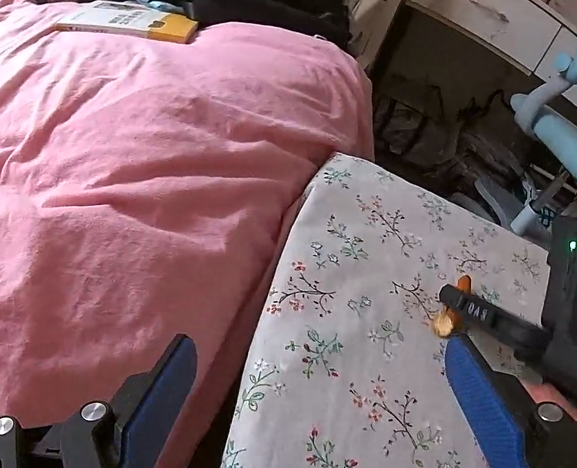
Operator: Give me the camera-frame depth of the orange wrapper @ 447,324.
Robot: 11.4 inches.
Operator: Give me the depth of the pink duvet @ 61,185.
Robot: 9.1 inches.
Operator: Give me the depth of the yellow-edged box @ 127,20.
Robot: 18.4 inches.
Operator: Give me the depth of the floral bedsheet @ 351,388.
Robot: 9.1 inches.
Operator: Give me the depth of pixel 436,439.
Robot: 8.6 inches.
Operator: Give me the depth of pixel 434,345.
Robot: 10.9 inches.
